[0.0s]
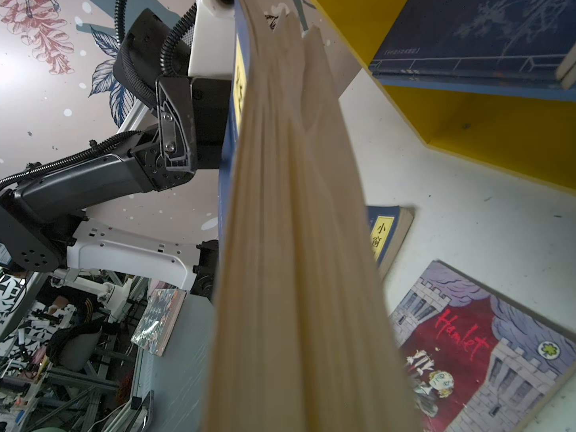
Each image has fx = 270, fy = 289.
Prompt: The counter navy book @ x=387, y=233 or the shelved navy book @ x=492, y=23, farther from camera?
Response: the counter navy book

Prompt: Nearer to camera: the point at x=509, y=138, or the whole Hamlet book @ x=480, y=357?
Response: the whole Hamlet book @ x=480, y=357

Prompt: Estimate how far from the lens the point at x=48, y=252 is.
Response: 0.329 m

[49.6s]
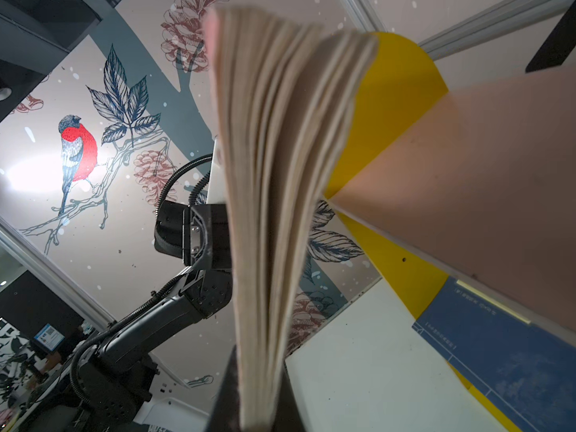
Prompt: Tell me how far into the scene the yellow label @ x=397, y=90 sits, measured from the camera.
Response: 0.345 m

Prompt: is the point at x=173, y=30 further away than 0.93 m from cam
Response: no

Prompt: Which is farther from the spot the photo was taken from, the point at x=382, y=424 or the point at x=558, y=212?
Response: the point at x=382, y=424

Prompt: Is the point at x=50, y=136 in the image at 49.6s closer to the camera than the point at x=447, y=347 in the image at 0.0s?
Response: no

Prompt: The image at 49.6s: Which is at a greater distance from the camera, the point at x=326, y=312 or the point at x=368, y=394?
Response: the point at x=326, y=312

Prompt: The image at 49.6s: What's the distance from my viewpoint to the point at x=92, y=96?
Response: 0.589 m

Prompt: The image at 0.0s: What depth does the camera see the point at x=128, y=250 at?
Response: 0.388 m

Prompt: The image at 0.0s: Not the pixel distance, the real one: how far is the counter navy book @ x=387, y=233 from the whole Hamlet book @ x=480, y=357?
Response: 0.153 m

